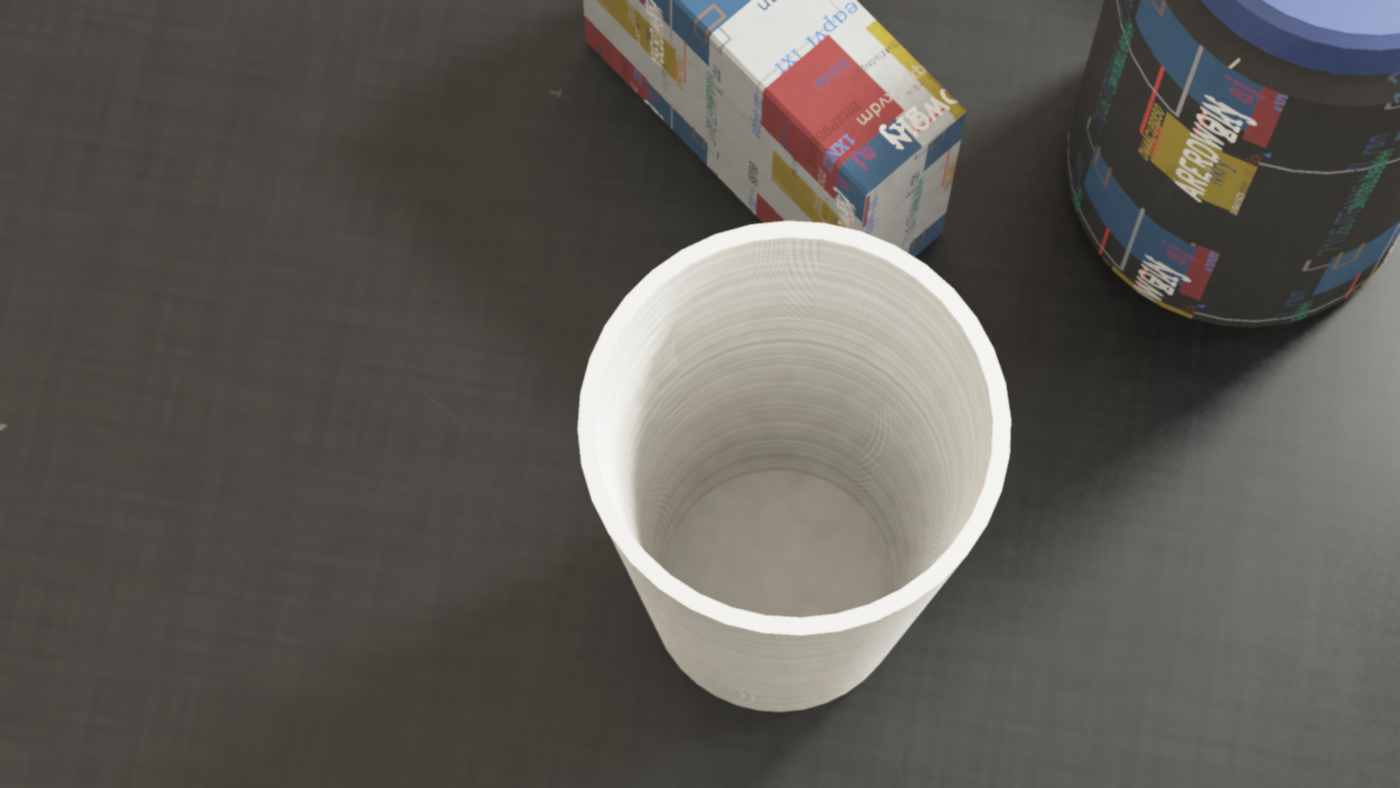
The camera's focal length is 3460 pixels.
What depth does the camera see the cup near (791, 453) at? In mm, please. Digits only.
709
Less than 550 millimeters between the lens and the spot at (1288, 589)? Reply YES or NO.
NO
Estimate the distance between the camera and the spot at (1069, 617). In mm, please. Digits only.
713
